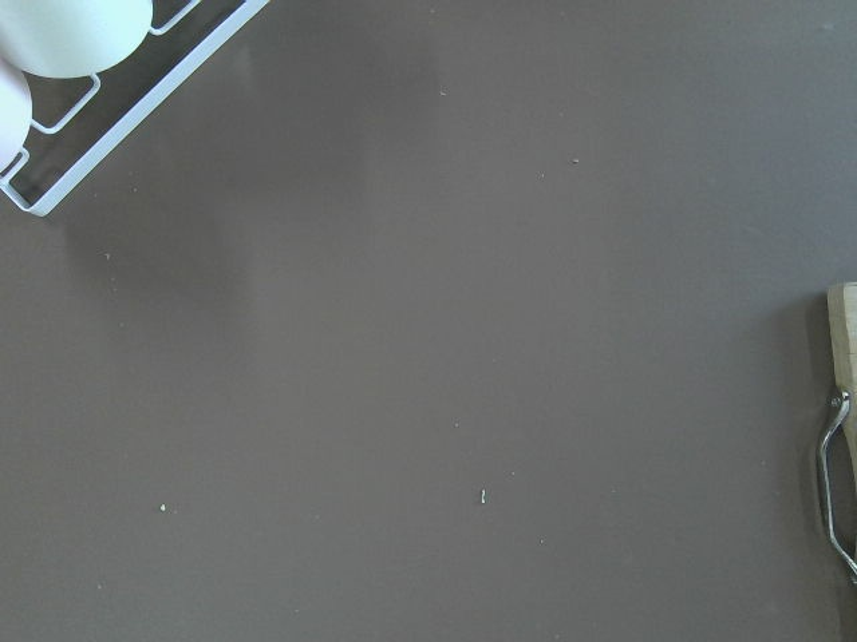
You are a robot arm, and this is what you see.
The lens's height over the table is 37 cm.
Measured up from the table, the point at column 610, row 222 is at 0 cm.
